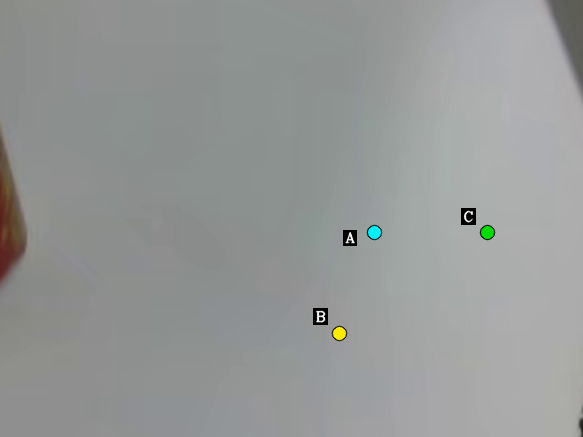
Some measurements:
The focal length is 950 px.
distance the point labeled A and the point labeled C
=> 51 mm
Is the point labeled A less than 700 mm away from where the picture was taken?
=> Yes
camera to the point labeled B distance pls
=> 401 mm
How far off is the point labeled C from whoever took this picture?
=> 438 mm
